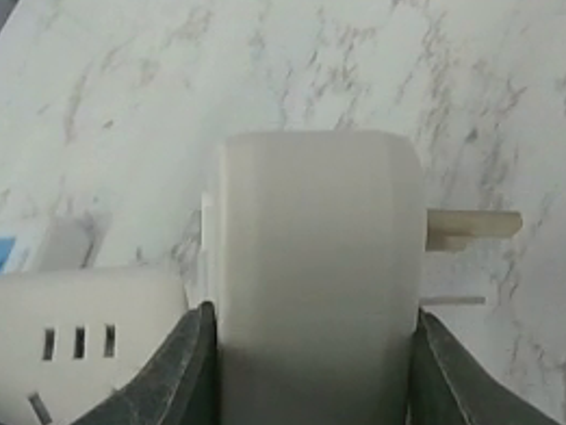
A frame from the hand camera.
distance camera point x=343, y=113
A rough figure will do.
around 40 centimetres
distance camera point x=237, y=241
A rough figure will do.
around 12 centimetres
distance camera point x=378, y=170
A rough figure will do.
around 12 centimetres
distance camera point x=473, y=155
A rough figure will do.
around 33 centimetres
